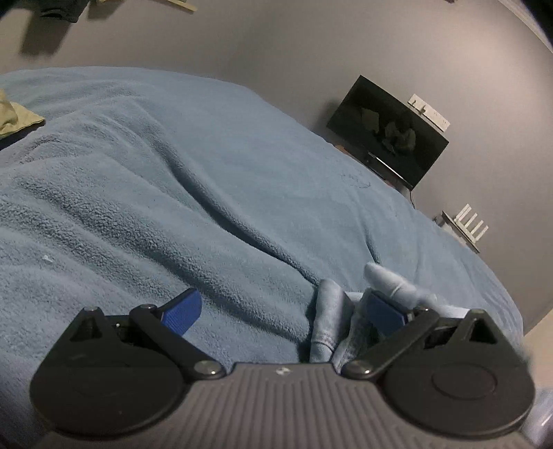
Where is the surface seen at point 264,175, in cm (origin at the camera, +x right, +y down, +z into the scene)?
(-3.7, -10.6, 47.6)

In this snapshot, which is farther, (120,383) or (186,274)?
(186,274)

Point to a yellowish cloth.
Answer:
(14,117)

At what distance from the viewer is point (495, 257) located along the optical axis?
1.797 metres

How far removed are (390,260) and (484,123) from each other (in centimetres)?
195.1

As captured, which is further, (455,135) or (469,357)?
(455,135)

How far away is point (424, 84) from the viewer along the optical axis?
1.584 m

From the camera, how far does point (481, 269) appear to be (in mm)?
956

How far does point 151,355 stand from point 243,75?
2.413 m

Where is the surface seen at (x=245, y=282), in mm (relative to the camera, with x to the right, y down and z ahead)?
(-36, 46, 236)

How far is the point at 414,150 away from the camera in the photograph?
1681mm

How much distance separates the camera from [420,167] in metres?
1.716

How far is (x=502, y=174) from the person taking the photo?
5.153ft

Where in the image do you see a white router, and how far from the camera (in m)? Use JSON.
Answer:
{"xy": [466, 226], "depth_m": 1.816}

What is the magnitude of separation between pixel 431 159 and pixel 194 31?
206.4 centimetres

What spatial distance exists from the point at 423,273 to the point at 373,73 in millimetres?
1778

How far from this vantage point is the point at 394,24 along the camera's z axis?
1.462 m

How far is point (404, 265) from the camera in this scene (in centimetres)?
55.6

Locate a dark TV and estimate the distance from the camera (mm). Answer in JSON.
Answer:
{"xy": [387, 135], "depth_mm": 1711}

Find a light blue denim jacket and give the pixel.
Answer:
(327, 318)

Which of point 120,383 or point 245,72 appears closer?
point 120,383
